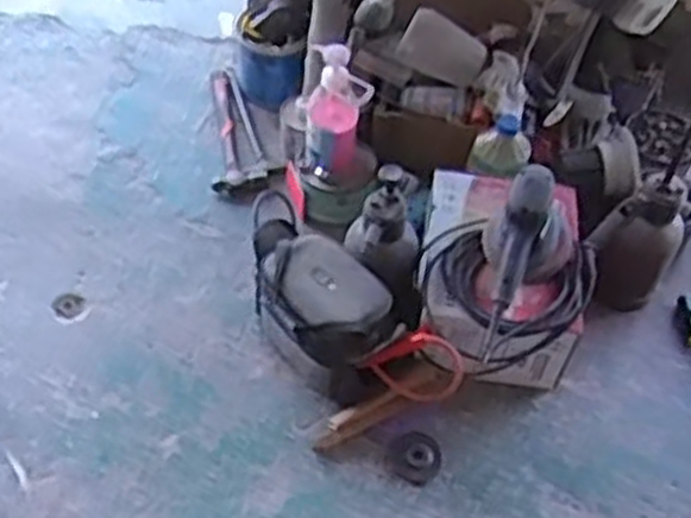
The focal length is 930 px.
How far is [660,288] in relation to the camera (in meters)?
1.726

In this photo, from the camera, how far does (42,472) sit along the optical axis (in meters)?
1.467

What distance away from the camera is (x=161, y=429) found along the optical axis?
153.1 cm

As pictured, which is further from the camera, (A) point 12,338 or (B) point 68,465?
(A) point 12,338

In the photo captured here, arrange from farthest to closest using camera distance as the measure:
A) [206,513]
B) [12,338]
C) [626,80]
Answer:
1. [626,80]
2. [12,338]
3. [206,513]

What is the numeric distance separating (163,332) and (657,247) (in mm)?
861

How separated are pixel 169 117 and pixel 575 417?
3.322 ft

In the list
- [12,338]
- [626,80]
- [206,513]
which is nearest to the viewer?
[206,513]

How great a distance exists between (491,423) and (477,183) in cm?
40.9

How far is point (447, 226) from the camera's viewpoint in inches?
62.68

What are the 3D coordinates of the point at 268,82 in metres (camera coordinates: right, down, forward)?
(-0.161, -0.368, 1.939)

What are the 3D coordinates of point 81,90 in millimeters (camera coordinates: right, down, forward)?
(-569, -363, 1995)

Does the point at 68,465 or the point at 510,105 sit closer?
the point at 68,465

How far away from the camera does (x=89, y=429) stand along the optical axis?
1.525 meters

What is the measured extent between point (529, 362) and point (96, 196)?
0.893 m

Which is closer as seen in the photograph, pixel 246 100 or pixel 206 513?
pixel 206 513

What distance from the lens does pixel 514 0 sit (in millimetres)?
1814

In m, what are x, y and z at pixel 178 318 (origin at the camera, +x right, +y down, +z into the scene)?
(-0.299, 0.108, 1.659)

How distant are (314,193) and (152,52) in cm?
59.2

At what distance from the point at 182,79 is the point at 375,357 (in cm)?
88.3

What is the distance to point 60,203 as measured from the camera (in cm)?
181.5

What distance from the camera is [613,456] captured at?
5.052 ft

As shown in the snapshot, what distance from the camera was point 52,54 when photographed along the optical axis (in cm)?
206.7
